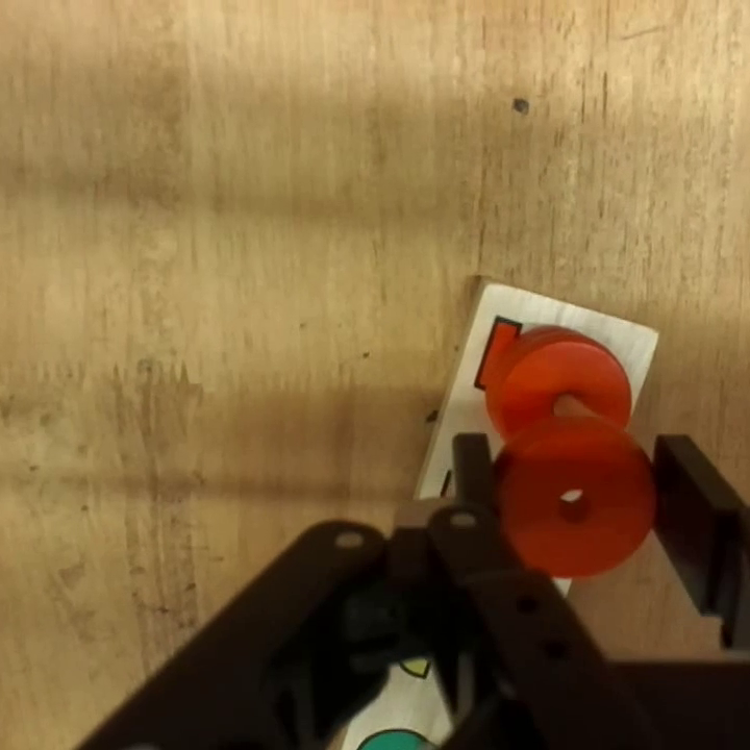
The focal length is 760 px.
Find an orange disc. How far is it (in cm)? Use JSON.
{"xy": [570, 467], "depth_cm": 16.0}
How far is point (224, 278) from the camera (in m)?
0.22
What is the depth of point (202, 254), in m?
0.21
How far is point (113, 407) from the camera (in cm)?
22.2
